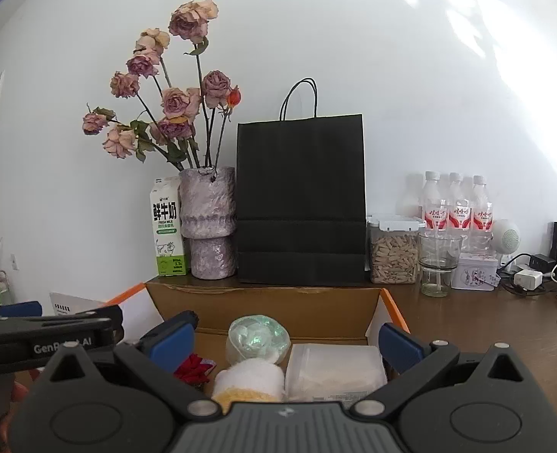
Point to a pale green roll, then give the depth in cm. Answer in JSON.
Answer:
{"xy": [258, 335], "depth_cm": 26.2}

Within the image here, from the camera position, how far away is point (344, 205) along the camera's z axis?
0.516 m

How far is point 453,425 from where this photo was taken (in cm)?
3.9

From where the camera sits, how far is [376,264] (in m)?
0.526

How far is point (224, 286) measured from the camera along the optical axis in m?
0.574

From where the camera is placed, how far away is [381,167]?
1.969ft

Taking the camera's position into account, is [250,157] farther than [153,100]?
No

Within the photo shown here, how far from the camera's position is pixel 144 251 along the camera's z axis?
0.770 meters

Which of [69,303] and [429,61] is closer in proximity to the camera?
[429,61]

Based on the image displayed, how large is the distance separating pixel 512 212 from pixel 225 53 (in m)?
0.823

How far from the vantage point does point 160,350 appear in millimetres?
90

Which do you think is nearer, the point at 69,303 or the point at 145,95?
the point at 145,95

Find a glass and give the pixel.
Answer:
(438, 264)

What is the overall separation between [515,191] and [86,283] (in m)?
1.366

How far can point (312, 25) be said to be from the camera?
22.66 inches

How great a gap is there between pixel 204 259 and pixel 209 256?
1.5cm

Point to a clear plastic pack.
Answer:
(335, 371)

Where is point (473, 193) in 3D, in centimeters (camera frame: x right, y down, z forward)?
(43.5, -8.6, 52.9)

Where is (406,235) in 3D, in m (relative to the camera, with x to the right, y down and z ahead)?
(0.242, 0.012, 0.500)

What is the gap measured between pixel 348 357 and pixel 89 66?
1.136m
